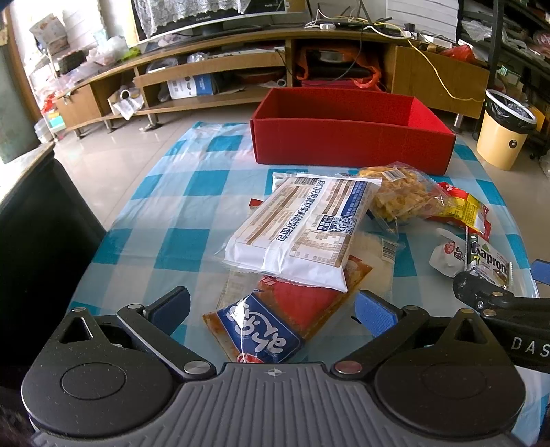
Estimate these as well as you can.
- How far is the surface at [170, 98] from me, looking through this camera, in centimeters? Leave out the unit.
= 105.7
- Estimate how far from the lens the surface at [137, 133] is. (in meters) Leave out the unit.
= 1.143
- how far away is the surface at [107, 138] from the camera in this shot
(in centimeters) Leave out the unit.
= 120.2
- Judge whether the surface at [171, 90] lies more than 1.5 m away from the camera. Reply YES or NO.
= NO
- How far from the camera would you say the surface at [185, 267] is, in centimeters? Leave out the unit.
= 25.4
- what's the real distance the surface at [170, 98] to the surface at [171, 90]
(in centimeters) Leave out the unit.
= 4.6
